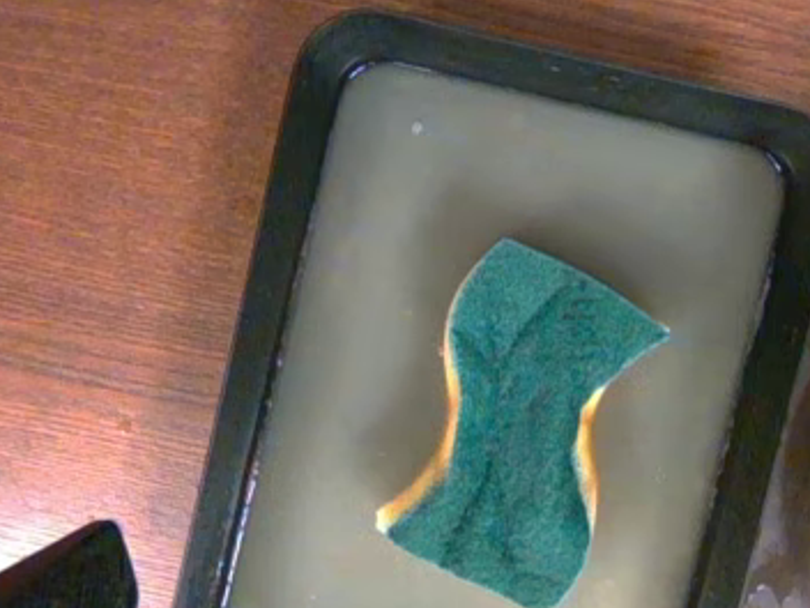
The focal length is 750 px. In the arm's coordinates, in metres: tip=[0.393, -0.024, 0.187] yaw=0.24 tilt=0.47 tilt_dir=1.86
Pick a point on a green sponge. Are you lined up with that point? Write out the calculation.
Green sponge: at (528, 420)
Where the gripper would land: (513, 399)
Error right in the image ≈ 0.004 m
Error up in the image ≈ -0.007 m
Image right, in the arm's axes = (cos(yaw), sin(yaw)) = (cos(0.24), sin(0.24)) = (0.971, 0.238)
Image up, in the arm's axes = (-sin(yaw), cos(yaw)) = (-0.238, 0.971)
Move = error right · image right + error up · image up = 0.004 · (0.971, 0.238) + (-0.007) · (-0.238, 0.971) = (0.006, -0.006) m
Goal = tip + move = (0.393, -0.024) + (0.006, -0.006) = (0.399, -0.030) m
Length of the move = √(0.006² + (-0.006)²) = 0.008 m
Lined up (within 0.02 m)? 0.008 < 0.02, so yes
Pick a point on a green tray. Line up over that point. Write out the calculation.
Green tray: at (263, 293)
Where the gripper would land: (513, 399)
Error right in the image ≈ -0.092 m
Error up in the image ≈ 0.036 m
Image right, in the arm's axes = (cos(yaw), sin(yaw)) = (cos(0.24), sin(0.24)) = (0.971, 0.238)
Image up, in the arm's axes = (-sin(yaw), cos(yaw)) = (-0.238, 0.971)
Move = error right · image right + error up · image up = -0.092 · (0.971, 0.238) + 0.036 · (-0.238, 0.971) = (-0.098, 0.013) m
Goal = tip + move = (0.393, -0.024) + (-0.098, 0.013) = (0.295, -0.011) m
Length of the move = √((-0.098)² + 0.013²) = 0.099 m
Already lined up (within 0.02 m)? 0.099 ≥ 0.02, so no
